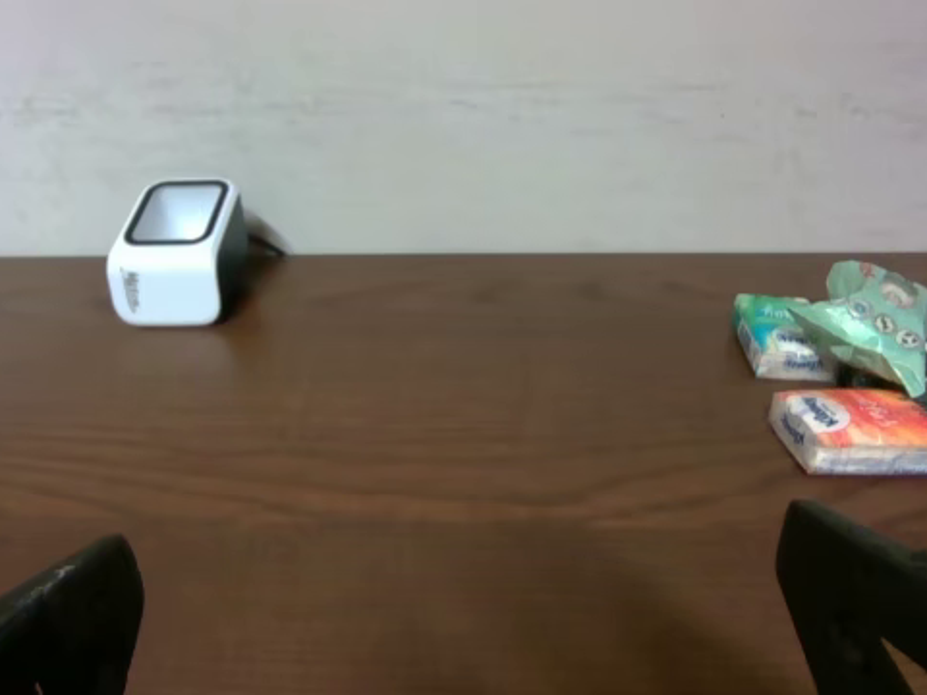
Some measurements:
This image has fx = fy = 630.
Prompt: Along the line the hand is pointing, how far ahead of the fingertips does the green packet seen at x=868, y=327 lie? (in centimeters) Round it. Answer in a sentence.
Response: To be level with the green packet seen at x=868, y=327, the gripper must still advance 27 centimeters.

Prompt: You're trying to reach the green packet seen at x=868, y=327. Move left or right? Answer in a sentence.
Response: Measured against the claw, the green packet seen at x=868, y=327 lies right.

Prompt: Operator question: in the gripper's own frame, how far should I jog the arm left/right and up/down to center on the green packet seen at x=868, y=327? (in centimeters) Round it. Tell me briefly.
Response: Move 25 centimeters right and 7 centimeters down.

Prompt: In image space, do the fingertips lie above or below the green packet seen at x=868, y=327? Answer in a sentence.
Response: The fingertips appear below the green packet seen at x=868, y=327 in the picture.

